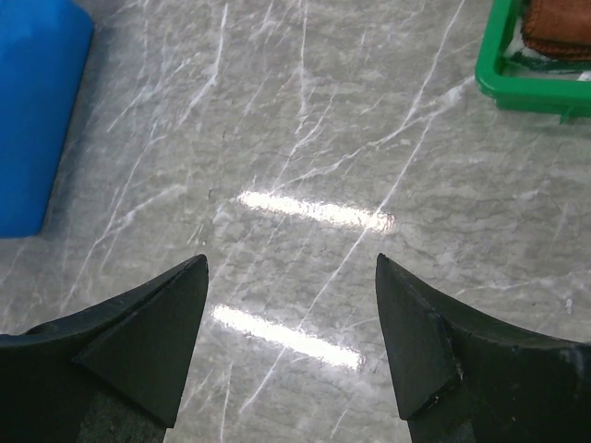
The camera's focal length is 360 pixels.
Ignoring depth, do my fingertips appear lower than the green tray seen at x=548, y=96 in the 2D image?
Yes
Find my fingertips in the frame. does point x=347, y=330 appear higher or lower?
Lower
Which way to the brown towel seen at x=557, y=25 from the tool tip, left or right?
Right
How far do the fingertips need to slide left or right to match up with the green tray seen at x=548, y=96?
Right by 16 cm
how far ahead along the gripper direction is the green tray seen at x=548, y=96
13 cm
